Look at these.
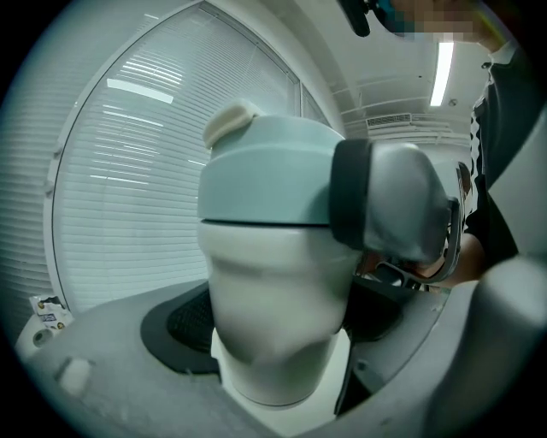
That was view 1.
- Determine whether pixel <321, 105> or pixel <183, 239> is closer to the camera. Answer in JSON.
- {"estimate": "pixel <183, 239>"}
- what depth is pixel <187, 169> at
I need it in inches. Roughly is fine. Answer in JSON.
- {"estimate_in": 14}
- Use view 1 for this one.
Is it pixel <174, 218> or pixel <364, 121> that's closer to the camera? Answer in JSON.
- {"estimate": "pixel <174, 218>"}
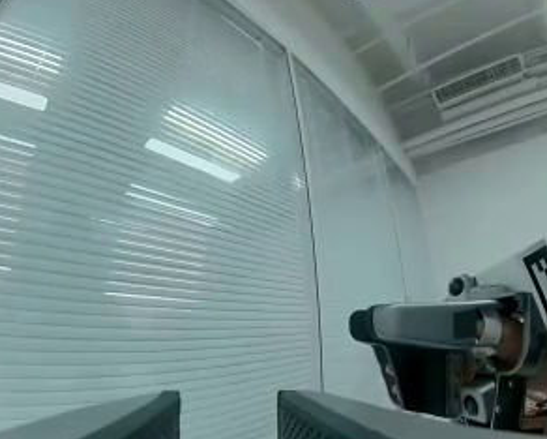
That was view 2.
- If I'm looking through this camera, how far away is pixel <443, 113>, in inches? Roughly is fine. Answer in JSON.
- {"estimate_in": 101}
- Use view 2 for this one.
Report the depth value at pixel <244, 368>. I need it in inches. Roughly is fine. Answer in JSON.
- {"estimate_in": 25}
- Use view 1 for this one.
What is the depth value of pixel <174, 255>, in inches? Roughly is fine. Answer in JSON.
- {"estimate_in": 14}
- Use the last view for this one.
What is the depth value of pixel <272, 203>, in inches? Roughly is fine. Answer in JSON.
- {"estimate_in": 36}
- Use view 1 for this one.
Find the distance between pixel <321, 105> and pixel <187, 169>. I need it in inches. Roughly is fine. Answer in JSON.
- {"estimate_in": 68}
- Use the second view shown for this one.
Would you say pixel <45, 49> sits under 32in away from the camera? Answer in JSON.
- {"estimate": true}
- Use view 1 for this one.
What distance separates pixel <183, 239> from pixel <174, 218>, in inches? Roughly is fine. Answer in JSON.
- {"estimate_in": 3}
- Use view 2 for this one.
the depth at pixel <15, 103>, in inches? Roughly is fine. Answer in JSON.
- {"estimate_in": 16}
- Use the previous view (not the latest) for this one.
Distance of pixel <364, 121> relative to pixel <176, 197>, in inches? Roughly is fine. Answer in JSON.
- {"estimate_in": 135}
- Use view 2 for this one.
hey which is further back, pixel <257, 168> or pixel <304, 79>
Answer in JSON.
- {"estimate": "pixel <304, 79>"}
